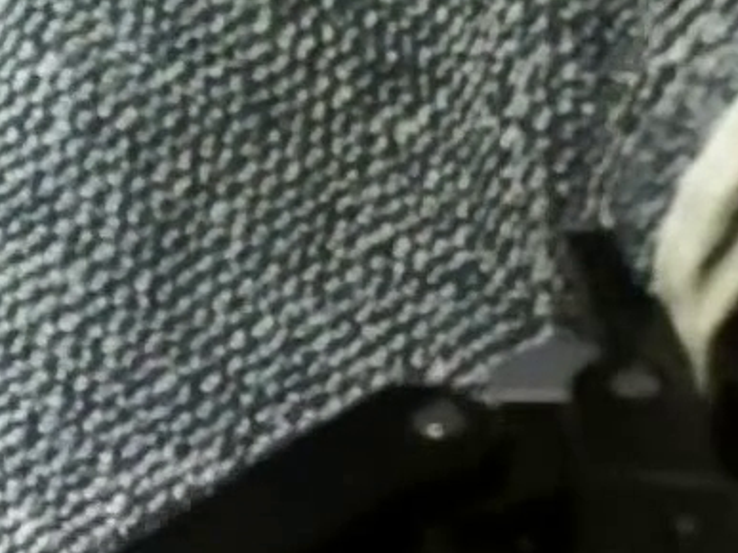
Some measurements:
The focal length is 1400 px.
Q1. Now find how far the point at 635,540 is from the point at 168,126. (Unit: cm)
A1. 9.1 centimeters

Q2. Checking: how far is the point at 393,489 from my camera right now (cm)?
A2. 11.2 centimeters

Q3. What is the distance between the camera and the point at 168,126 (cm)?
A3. 17.0 centimeters

